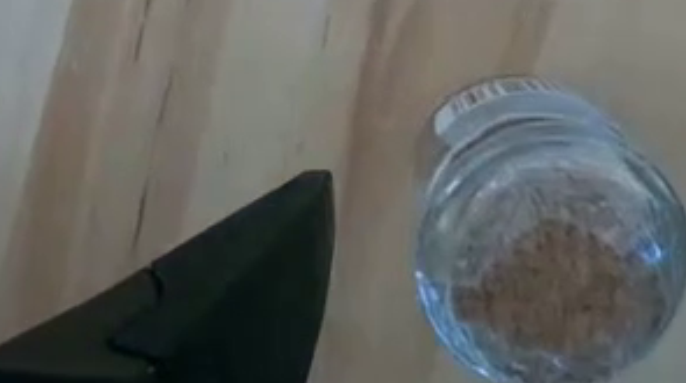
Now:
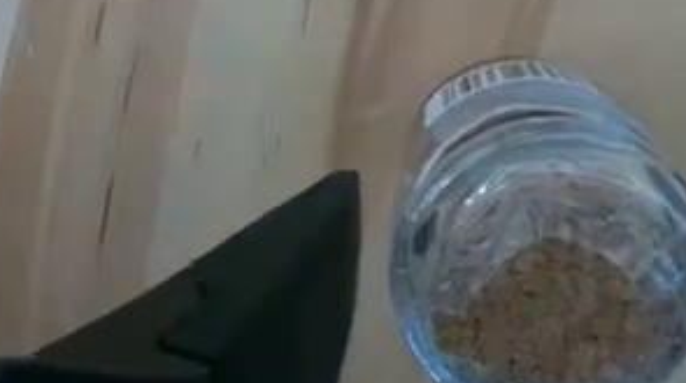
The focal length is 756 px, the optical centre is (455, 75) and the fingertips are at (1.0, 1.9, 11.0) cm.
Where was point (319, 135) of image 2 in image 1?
[337, 143]
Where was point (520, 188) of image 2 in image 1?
[525, 180]
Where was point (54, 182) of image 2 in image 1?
[93, 188]
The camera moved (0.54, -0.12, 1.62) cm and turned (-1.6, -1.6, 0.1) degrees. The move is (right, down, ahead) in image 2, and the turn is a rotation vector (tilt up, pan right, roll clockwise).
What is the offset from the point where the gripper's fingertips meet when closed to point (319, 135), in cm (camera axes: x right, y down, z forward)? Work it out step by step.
Same point in image 1: (337, 143)
Lens distortion: small
Without the rotation = (337, 143) rotated by (1.6, 1.6, -0.1) degrees = (359, 122)
Shift in x = 359 − 319 = 40 px
Pixels from centre = 359 − 455 = -96 px
Depth = (focal length × move right − pixels from centre × move ahead) / shift = (756 × 0.54 − (-96) × 1.62) / 40 = (408.24 − (-155.52)) / 40 = 563.76 / 40 = 14.1 cm
Right of the camera = (x − centre x) × depth / focal length = (319 − 455) × 14.1 / 756 = -2.5 cm
Down from the camera = (y − centre y) × depth / focal length = (135 − 75) × 14.1 / 756 = 1.1 cm
From the fingertips = (right, down, depth) − fingertips = (-2.5, 1.1, 14.1) − (1.0, 1.9, 11.0) = (-3.5, -0.8, 3.1) cm
Between the fingers? no
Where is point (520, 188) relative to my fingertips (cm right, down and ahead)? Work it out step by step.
Same point in image 1: (525, 180)
Lens distortion: small
Without the rotation = (525, 180) rotated by (1.6, 1.6, -0.1) degrees = (546, 159)
Shift in y = 159 − 188 = -29 px
Pixels from centre = 159 − 75 = 84 px
Depth = (focal length × move down − pixels from centre × move ahead) / shift = (756 × (-0.12) − 84 × 1.62) / (-29) = (-90.72 − 136.08) / (-29) = -226.8 / (-29) = 7.8 cm
Right of the camera = (x − centre x) × depth / focal length = (520 − 455) × 7.8 / 756 = 0.7 cm
Down from the camera = (y − centre y) × depth / focal length = (188 − 75) × 7.8 / 756 = 1.2 cm
From the fingertips = (right, down, depth) − fingertips = (0.7, 1.2, 7.8) − (1.0, 1.9, 11.0) = (-0.3, -0.7, -3.2) cm
Between the fingers? maybe
